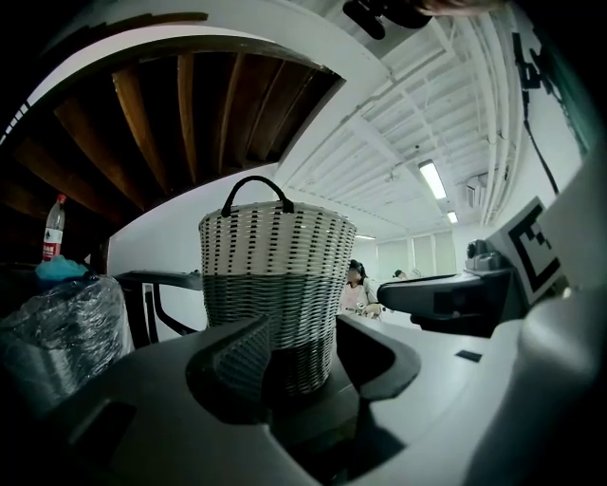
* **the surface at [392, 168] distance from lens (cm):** 162
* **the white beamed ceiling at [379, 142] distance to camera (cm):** 125
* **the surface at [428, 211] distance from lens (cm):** 306
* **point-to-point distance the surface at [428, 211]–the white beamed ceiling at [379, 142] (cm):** 311
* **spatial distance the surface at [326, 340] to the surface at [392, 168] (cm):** 215
